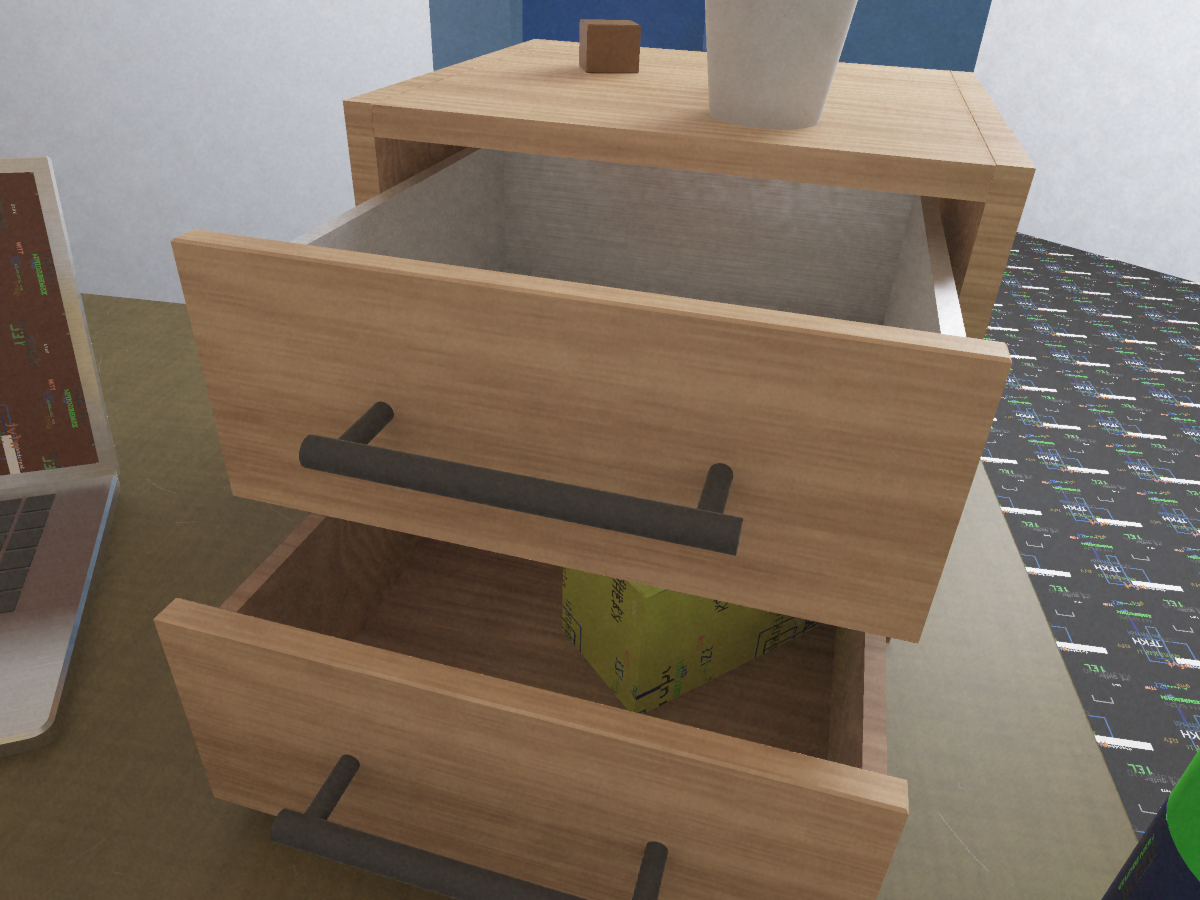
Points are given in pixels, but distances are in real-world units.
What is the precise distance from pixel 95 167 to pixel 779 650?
2.230m

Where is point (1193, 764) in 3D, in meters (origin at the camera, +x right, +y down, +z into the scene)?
(0.174, 0.092, 0.245)

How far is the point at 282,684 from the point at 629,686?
0.159 m

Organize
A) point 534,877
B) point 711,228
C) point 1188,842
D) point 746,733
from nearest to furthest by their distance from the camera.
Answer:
point 1188,842, point 534,877, point 746,733, point 711,228

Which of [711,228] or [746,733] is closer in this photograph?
[746,733]

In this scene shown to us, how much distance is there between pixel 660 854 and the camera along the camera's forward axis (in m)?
0.281

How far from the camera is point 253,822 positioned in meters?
0.363

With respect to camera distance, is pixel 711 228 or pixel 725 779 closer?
pixel 725 779

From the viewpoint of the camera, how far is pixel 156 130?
2091mm

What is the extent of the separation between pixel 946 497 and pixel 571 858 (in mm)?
185

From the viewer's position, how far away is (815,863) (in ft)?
0.877

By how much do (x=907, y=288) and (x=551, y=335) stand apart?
0.228 meters

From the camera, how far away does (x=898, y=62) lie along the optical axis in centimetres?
117.1

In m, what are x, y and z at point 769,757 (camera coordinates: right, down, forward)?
(0.052, 0.095, 0.258)

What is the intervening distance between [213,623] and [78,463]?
1.080 feet

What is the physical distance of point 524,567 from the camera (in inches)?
19.08

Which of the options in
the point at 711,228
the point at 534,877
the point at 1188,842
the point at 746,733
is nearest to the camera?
the point at 1188,842

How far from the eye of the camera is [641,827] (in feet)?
0.928

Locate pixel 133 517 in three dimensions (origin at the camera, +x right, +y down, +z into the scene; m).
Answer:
(-0.301, 0.044, 0.539)

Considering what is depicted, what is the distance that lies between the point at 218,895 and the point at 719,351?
0.296 m

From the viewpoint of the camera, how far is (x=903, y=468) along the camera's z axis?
0.244 metres

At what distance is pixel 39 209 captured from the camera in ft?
1.681

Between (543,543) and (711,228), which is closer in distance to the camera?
(543,543)
